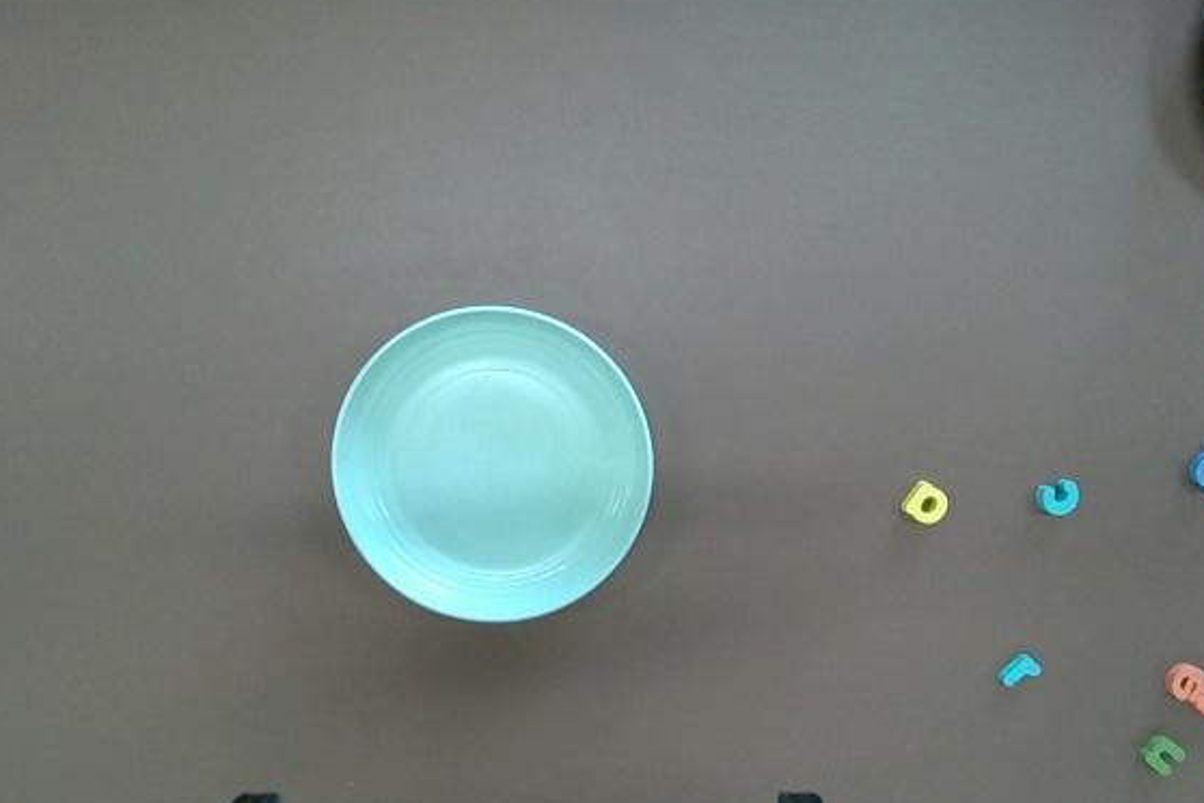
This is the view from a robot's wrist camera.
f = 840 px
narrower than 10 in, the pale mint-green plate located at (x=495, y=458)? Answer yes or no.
Yes.

